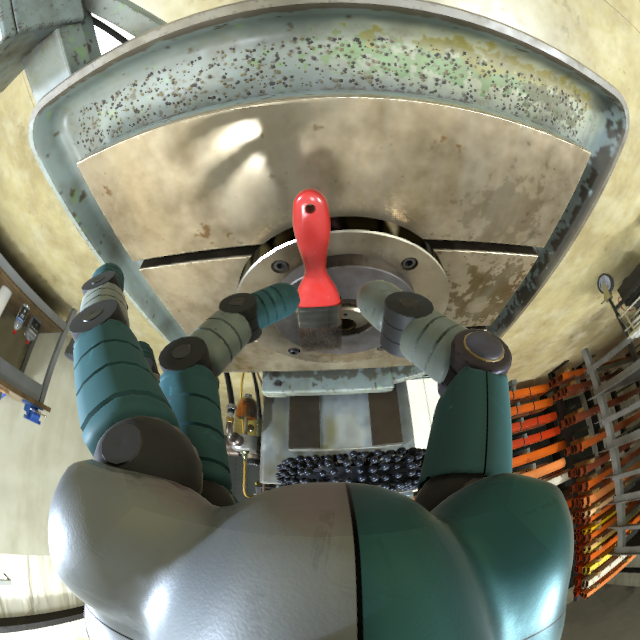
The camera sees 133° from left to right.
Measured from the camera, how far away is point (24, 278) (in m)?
1.32

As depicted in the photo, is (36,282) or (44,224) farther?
(36,282)

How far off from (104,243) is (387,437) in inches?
25.84

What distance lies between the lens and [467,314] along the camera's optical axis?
43.1cm

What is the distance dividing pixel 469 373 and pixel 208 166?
26.5 centimetres

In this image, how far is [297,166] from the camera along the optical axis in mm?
227

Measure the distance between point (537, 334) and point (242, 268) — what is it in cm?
296.5

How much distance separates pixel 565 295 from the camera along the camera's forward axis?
166.1 centimetres

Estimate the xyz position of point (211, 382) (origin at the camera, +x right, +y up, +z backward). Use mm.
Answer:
(-52, -30, -124)

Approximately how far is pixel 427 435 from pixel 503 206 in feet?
8.35

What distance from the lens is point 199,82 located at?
18.9 centimetres

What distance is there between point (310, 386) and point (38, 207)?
181.6 centimetres

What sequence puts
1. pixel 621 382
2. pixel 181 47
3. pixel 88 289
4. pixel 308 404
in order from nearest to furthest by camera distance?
1. pixel 88 289
2. pixel 181 47
3. pixel 308 404
4. pixel 621 382

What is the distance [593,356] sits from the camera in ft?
9.46

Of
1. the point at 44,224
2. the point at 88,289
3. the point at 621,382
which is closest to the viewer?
the point at 88,289

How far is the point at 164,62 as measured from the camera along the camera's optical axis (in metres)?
0.16

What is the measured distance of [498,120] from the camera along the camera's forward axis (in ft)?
0.55

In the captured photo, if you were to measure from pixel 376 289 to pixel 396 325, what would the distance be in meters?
0.03

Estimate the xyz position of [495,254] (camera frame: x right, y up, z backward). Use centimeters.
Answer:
(23.7, 8.8, -31.3)

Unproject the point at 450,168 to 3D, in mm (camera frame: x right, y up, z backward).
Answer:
(128, 148, -221)

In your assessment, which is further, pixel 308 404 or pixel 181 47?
pixel 308 404

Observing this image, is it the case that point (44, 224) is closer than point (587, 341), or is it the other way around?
point (44, 224)

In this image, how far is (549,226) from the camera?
0.26m
